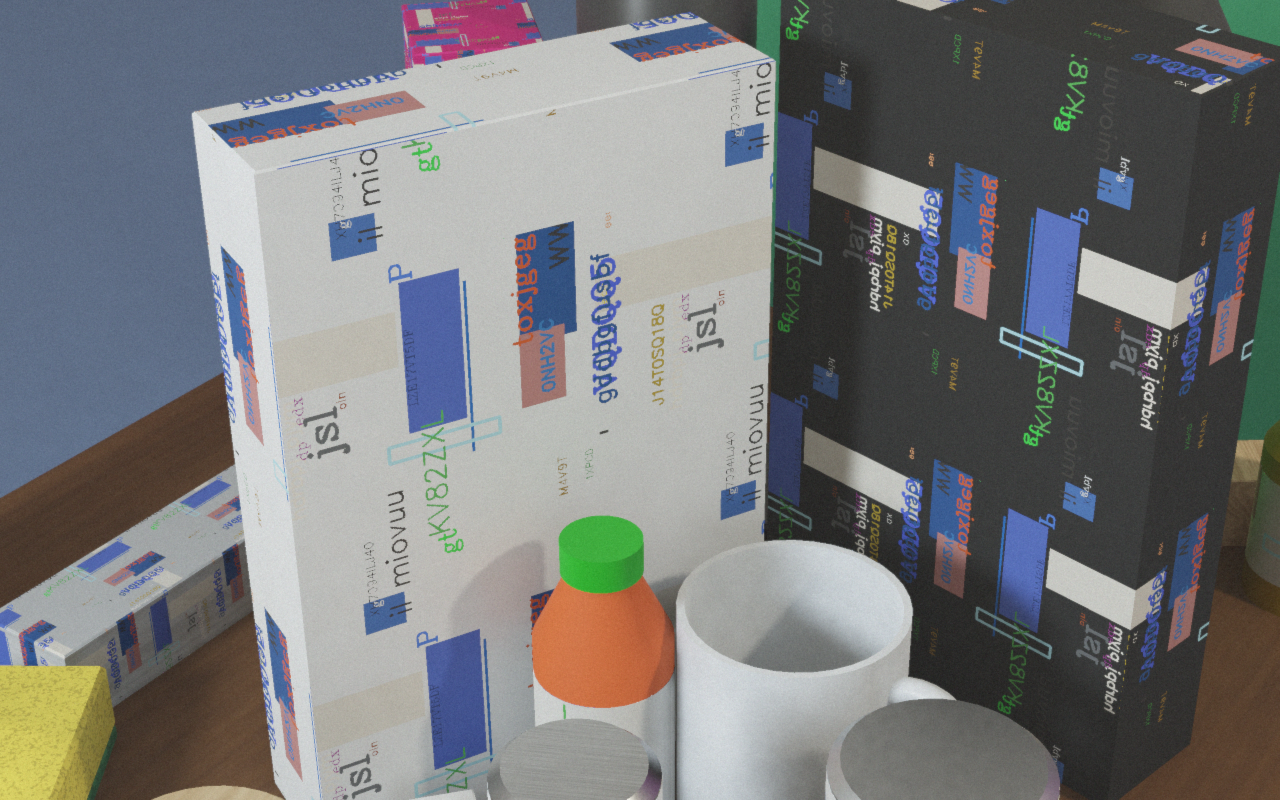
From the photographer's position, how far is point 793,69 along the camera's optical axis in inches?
31.09

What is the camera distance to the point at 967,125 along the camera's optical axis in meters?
0.735

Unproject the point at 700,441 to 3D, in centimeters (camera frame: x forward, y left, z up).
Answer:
(78.0, -2.3, -1.6)

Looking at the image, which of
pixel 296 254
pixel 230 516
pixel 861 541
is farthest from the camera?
pixel 230 516

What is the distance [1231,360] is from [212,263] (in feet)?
1.179

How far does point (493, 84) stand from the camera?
2.301 feet

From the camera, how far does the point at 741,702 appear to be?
2.369ft

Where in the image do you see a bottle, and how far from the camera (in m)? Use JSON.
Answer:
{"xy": [607, 640], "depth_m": 0.728}

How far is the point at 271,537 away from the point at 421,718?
93 millimetres

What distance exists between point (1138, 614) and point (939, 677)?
112 mm

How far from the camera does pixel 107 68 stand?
374.7cm

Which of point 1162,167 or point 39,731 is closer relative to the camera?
point 1162,167

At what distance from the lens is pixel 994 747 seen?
67.0 cm

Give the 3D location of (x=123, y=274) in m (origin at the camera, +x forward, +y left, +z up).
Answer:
(3.021, 0.750, 0.182)

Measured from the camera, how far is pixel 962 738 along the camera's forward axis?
2.210 ft

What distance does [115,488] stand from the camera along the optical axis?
101.7cm

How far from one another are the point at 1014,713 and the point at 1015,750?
0.525 ft

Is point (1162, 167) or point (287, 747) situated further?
point (287, 747)
